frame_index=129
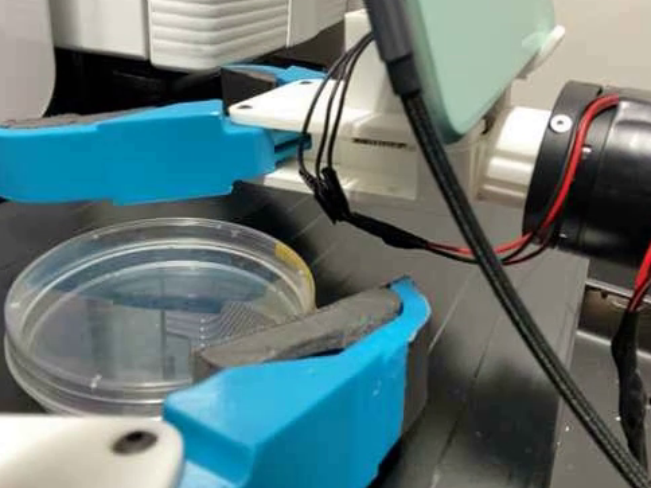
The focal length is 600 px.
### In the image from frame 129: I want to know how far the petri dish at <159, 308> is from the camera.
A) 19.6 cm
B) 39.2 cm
A

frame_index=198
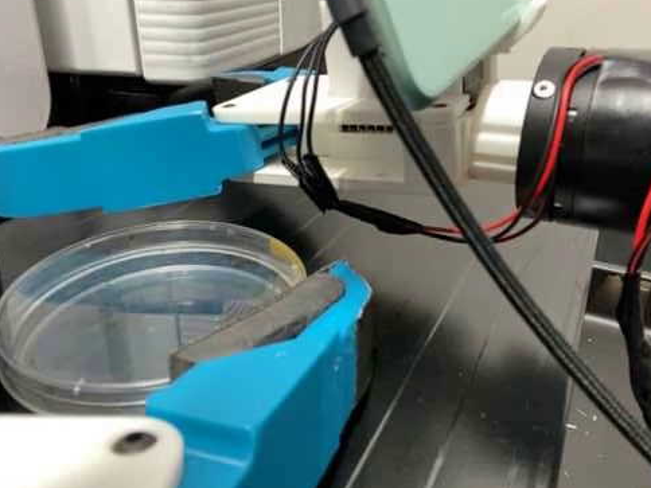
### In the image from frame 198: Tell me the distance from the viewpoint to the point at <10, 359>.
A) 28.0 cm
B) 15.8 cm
B

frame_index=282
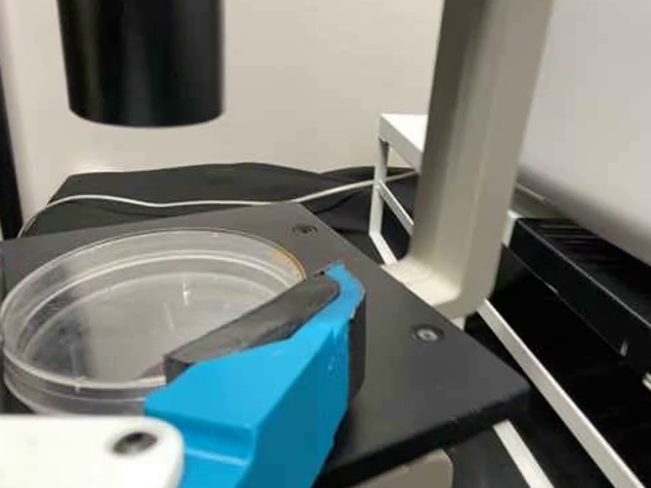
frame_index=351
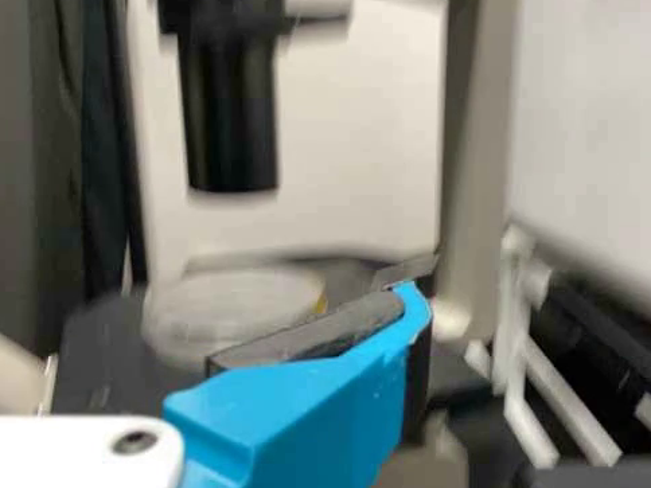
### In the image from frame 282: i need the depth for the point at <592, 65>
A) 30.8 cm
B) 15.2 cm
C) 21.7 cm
A

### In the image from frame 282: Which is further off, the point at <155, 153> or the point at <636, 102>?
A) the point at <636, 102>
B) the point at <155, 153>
B

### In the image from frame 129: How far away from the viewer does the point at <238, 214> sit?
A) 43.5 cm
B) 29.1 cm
B

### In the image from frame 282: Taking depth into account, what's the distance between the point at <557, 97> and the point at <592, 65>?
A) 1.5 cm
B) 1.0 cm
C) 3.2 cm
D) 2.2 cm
C

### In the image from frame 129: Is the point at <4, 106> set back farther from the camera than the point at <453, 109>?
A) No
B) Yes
B

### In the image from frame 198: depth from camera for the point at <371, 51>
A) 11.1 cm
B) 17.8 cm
A

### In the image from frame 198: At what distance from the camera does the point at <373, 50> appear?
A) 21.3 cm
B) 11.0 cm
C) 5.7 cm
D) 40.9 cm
B

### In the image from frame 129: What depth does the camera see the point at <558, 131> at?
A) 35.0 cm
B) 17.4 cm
B

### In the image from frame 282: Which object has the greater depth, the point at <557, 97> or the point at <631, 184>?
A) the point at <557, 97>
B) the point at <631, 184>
A

